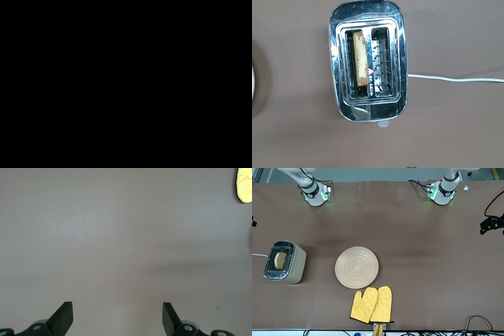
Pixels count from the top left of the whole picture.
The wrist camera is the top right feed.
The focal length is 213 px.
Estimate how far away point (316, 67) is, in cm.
61.0
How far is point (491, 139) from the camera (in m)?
0.636
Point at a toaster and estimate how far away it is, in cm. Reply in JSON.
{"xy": [367, 60], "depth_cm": 42.8}
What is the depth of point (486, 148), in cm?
64.1
